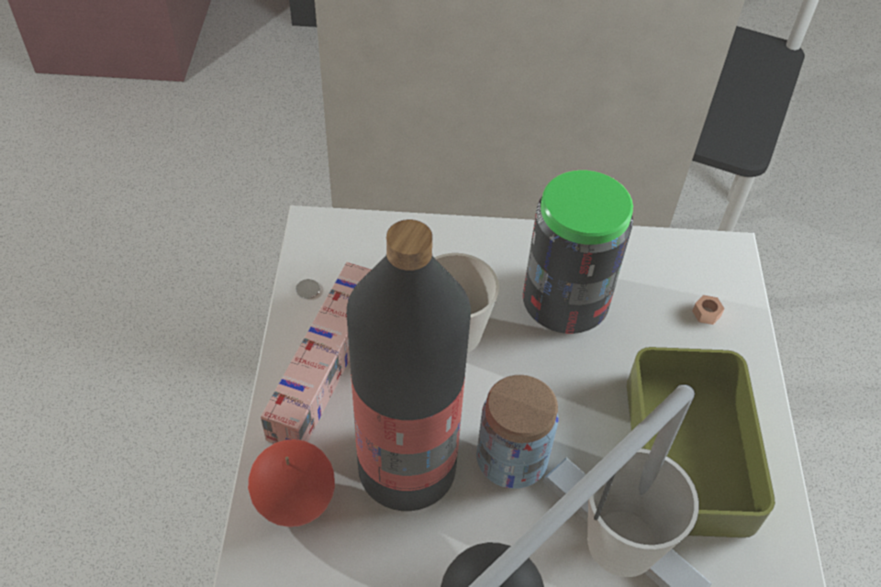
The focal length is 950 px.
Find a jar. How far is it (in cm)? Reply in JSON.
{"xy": [517, 431], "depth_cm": 77.2}
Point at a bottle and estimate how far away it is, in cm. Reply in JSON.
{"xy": [407, 371], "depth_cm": 65.4}
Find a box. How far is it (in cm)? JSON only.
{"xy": [314, 367], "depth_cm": 86.6}
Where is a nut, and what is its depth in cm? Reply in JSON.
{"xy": [706, 315], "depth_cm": 95.5}
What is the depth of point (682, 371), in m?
0.916
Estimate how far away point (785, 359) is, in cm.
205.0
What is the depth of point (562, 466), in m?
0.847
